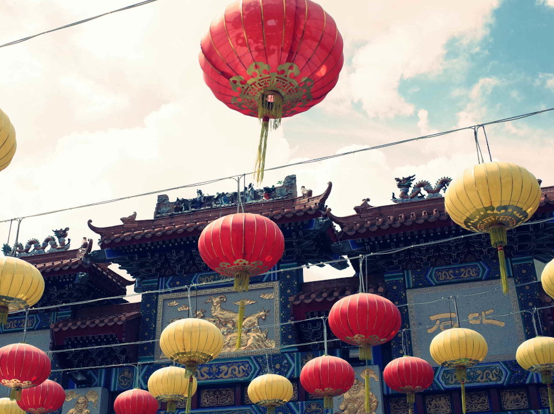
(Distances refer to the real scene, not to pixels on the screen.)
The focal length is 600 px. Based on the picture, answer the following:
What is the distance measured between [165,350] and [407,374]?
4.17 meters

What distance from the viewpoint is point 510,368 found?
38.7ft

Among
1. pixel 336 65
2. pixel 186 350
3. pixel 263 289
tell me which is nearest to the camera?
pixel 336 65

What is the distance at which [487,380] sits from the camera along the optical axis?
11793 mm

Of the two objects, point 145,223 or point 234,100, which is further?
point 145,223

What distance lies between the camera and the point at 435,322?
12599 mm

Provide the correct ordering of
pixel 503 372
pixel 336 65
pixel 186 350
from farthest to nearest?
pixel 503 372
pixel 186 350
pixel 336 65

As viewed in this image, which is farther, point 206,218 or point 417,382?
point 206,218

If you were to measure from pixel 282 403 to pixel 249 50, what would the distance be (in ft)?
25.6

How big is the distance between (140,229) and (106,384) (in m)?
3.76

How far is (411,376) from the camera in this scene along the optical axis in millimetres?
10374

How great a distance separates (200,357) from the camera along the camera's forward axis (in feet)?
31.8

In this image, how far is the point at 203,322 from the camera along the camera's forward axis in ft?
32.4

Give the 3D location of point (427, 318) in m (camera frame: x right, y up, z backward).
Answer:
(3.16, -2.35, -12.69)

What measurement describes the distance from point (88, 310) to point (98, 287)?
25.2 inches

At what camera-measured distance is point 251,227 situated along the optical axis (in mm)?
7501

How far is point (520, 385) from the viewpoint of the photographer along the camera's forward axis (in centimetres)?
1171

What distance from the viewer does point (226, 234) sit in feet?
24.5

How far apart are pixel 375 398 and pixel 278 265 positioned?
12.3ft

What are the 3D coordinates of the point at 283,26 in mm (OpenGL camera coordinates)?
(48, 1473, -4973)

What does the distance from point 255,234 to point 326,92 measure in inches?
99.5

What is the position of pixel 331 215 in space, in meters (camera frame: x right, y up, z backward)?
(1.20, -0.19, -13.22)

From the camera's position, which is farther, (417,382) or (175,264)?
(175,264)
